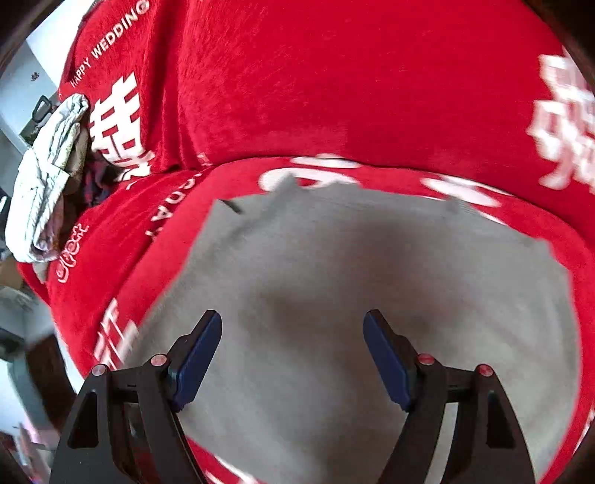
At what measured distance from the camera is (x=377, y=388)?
136 mm

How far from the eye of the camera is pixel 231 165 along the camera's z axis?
1.209 ft

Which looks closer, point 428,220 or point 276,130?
point 428,220

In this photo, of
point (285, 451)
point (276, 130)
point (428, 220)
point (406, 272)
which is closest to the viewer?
point (285, 451)

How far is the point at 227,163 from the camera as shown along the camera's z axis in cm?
38.8

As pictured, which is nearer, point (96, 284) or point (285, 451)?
point (285, 451)

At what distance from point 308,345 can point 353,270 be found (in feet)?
0.240

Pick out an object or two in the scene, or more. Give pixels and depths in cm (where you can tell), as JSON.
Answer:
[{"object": "grey garment", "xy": [372, 279], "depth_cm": 18.3}, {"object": "red blanket", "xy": [334, 74], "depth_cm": 17.4}, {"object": "pale crumpled cloth", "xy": [48, 178]}]

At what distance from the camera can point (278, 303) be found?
0.630 ft

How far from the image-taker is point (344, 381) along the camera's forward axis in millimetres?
145

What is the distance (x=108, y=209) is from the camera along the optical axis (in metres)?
0.404

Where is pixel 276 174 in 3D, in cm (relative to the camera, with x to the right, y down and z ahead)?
(-2.2, -11.1, 30.9)

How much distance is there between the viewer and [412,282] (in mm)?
171

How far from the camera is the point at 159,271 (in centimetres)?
26.6

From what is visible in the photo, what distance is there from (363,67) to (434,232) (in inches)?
6.88

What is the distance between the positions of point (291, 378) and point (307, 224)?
0.478ft

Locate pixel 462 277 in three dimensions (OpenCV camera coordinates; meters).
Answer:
(0.147, 0.020, 0.158)

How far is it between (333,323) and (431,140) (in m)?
0.211
